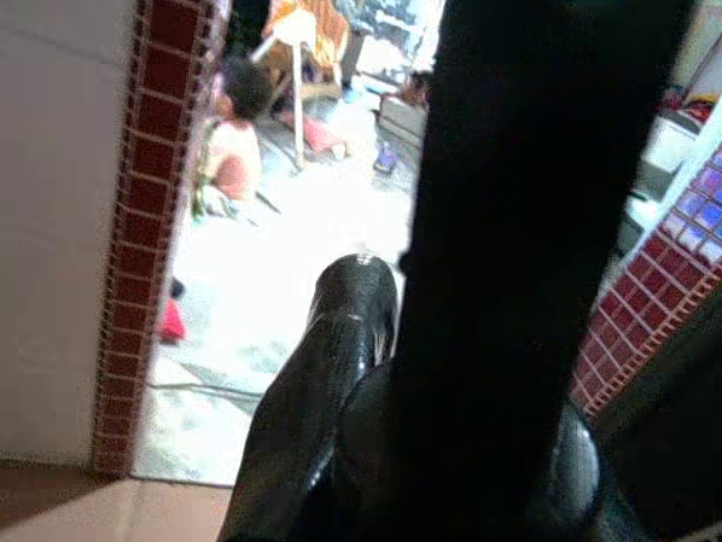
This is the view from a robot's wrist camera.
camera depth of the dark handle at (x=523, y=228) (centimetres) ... 5.1
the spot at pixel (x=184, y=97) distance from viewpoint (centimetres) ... 55.7
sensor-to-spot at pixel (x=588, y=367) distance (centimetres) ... 107.6
